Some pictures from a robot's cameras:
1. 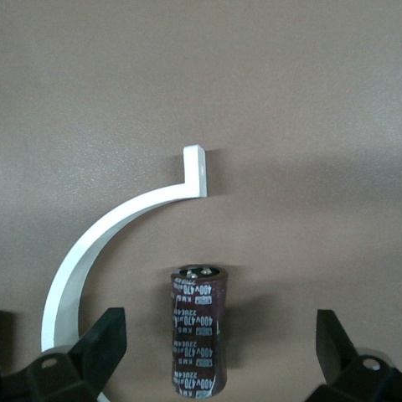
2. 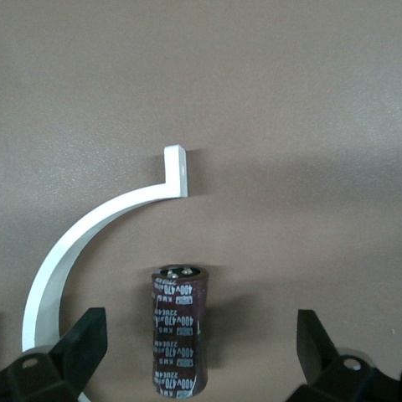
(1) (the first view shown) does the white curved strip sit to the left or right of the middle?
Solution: left
